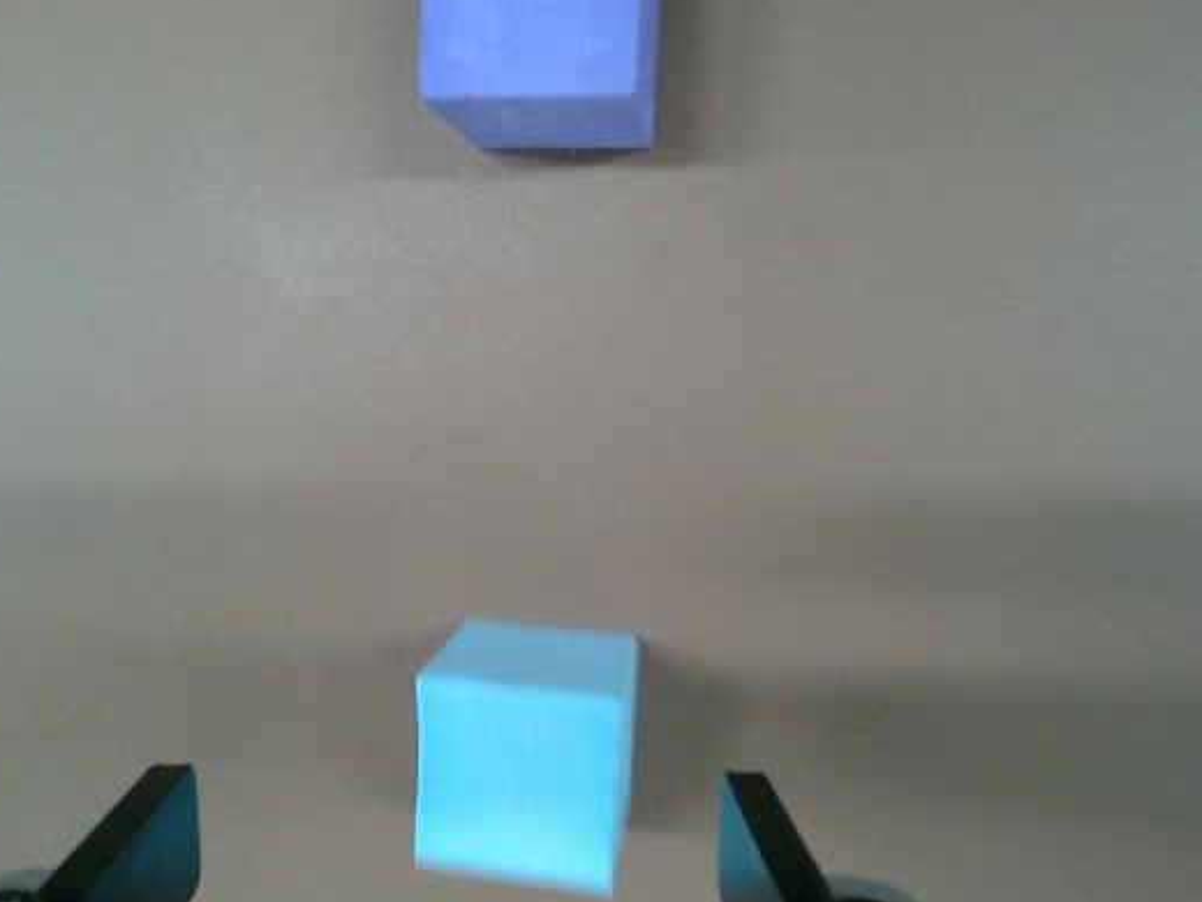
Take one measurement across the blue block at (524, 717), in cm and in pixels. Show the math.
Physical size ≈ 8.2 cm
Edge pixels: (510, 880), (533, 626)
Size in pixels = √((533 − 510)² + (880 − 626)²) = 255 px
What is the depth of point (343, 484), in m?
0.329
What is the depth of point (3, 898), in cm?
11.1
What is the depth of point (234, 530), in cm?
34.1
